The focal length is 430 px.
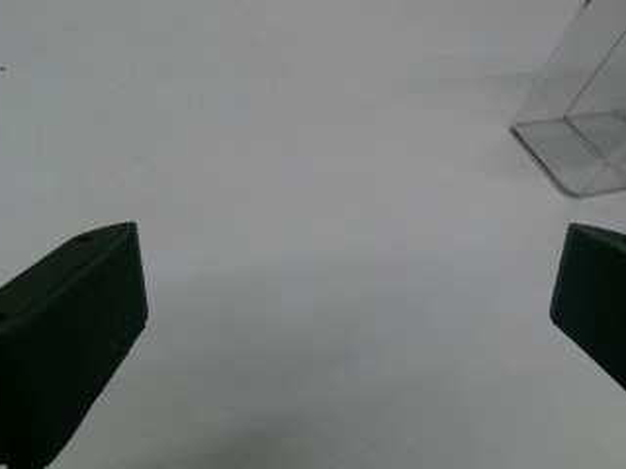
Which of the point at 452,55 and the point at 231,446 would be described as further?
the point at 452,55

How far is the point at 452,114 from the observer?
0.250 meters

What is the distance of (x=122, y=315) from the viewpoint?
0.258ft

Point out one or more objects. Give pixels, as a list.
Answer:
- clear box [621,126]

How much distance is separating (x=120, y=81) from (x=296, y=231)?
134 mm

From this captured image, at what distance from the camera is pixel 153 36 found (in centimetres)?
25.8

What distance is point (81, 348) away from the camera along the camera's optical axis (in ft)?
0.225

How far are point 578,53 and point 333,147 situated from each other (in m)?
0.127

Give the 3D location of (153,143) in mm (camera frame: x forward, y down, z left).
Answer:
(205, -44, 76)

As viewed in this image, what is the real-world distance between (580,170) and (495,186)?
0.058 meters

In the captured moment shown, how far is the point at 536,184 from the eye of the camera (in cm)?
22.2

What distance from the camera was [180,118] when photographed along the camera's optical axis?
0.715 ft

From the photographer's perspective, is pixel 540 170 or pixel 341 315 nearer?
pixel 341 315

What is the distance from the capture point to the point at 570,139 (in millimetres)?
250

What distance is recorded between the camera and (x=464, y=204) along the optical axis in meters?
0.207

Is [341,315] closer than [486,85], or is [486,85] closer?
[341,315]

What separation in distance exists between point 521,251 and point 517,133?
0.088 m

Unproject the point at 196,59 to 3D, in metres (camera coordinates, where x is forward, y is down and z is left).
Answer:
(0.250, -0.103, 0.068)
